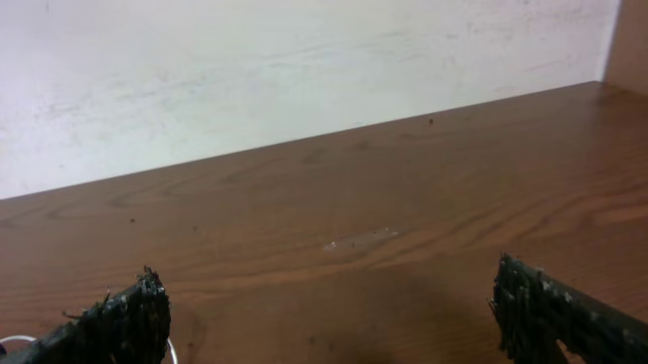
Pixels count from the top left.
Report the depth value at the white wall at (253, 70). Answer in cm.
About 55.4 cm.

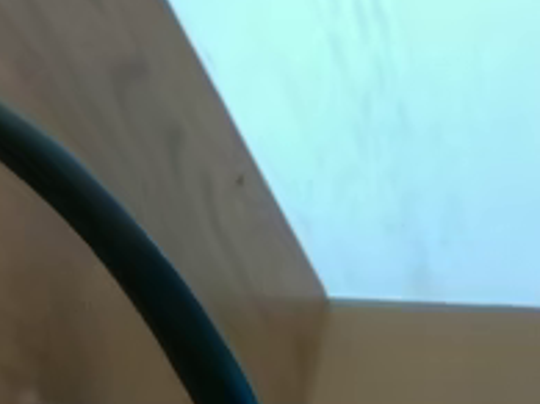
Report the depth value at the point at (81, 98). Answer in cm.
About 56.1 cm.

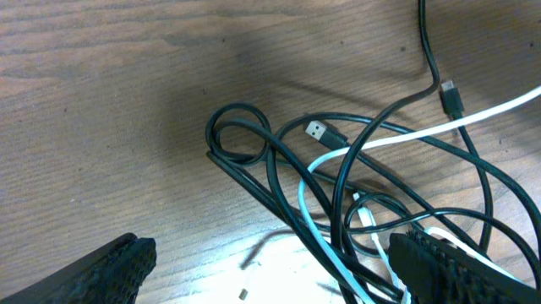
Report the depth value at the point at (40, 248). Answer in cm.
About 18.0 cm.

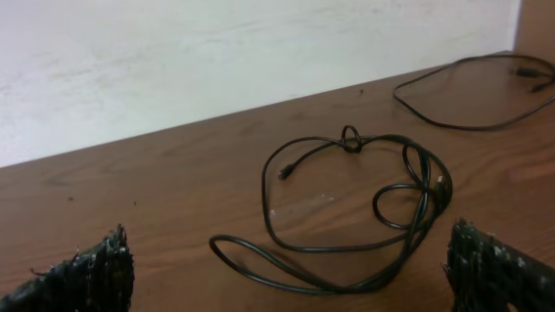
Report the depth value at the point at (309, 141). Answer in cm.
About 46.9 cm.

